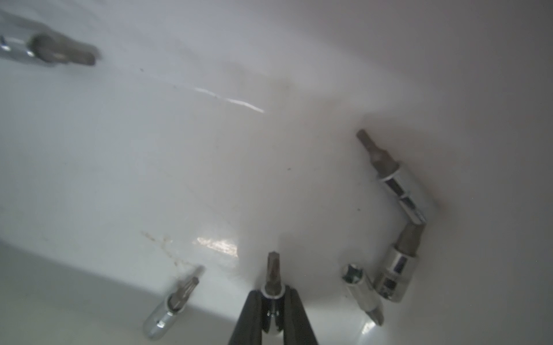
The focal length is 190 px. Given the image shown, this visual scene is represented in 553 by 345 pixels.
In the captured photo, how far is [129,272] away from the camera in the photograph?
0.336 ft

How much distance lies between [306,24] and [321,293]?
0.350 feet

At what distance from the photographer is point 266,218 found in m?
0.087

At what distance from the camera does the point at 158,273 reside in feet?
0.331

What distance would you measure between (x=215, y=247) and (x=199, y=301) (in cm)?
3.3

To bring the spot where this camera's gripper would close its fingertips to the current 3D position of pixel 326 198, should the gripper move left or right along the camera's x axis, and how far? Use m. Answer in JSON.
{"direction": "right", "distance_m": 0.022}

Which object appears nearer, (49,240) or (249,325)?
(249,325)

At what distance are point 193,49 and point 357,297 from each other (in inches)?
4.72

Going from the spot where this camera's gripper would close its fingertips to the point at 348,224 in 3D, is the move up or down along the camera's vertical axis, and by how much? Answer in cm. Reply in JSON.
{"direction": "up", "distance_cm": 3.3}

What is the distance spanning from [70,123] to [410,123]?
5.47 inches

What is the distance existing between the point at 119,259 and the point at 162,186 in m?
0.049

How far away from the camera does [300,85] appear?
0.072 m

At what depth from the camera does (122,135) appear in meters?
0.083

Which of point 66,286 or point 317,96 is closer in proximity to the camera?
point 317,96

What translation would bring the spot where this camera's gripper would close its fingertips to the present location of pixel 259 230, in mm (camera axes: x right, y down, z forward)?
(-7, -29, -6)

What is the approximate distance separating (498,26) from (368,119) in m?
0.046

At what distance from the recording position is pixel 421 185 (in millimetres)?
75

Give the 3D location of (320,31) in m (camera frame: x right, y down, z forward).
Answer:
(0.017, -0.048, 0.067)

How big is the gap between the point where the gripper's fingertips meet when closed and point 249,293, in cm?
1.2

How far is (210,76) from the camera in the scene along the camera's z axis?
7.4cm

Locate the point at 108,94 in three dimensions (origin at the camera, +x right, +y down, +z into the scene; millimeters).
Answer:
(-67, -33, 79)

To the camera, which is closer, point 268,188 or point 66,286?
point 268,188

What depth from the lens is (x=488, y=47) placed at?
0.064 metres

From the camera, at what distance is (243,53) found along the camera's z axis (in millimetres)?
71

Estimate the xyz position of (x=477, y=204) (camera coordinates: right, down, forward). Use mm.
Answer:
(82, 9, 78)
